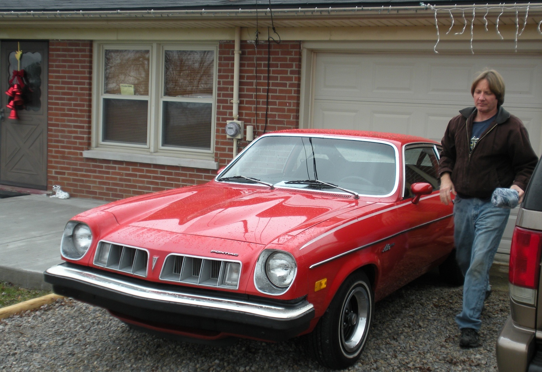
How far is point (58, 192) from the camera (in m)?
8.898
